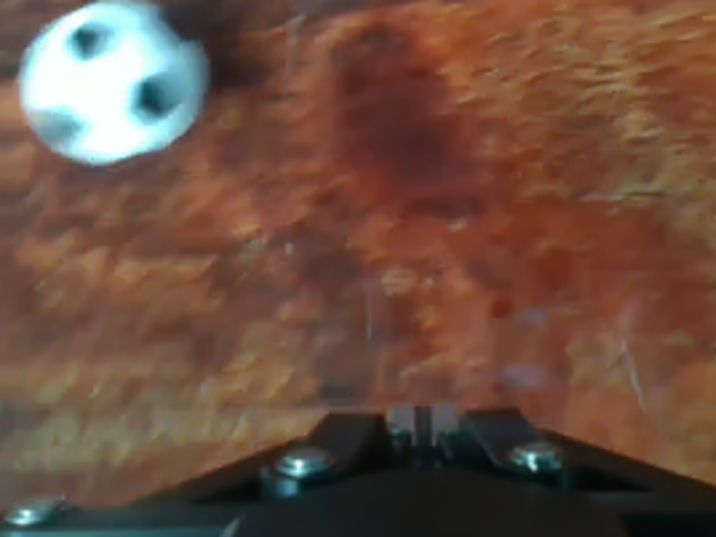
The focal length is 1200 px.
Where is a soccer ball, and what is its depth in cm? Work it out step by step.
Pixel: (110, 73)
Endpoints: (22, 103), (203, 57)
Span in pixels = sqrt((203 - 22)^2 + (103 - 57)^2) = 187 px
Real span ≈ 3.9 cm
Depth = focal length * real span / span in pixels = 1200 * 3.9 / 187 = 25.0 cm
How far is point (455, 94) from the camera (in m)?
0.290
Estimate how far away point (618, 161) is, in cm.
29.3
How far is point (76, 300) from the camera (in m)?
0.293
